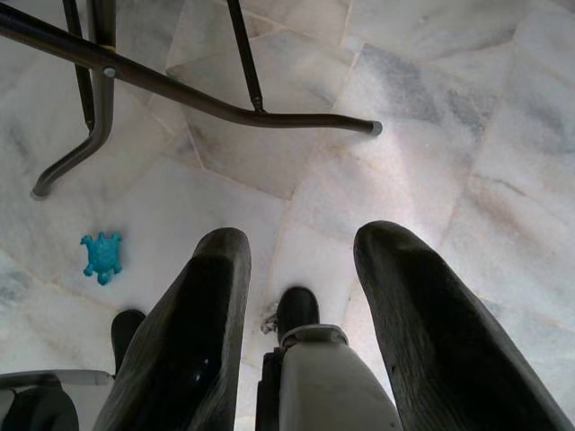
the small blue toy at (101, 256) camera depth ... 25 inches.
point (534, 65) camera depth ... 27 inches.
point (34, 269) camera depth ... 26 inches.
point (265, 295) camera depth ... 25 inches.
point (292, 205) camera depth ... 26 inches.
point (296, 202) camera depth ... 26 inches.
